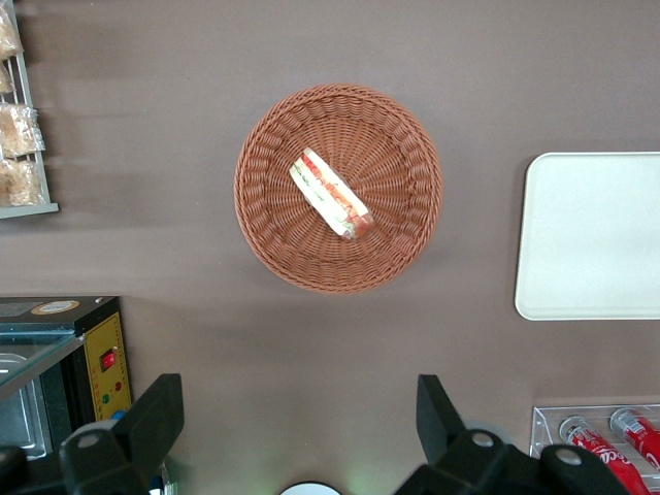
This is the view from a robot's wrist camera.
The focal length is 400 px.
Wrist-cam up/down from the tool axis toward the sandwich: up
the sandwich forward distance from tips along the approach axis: 37.4 centimeters
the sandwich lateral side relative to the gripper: right
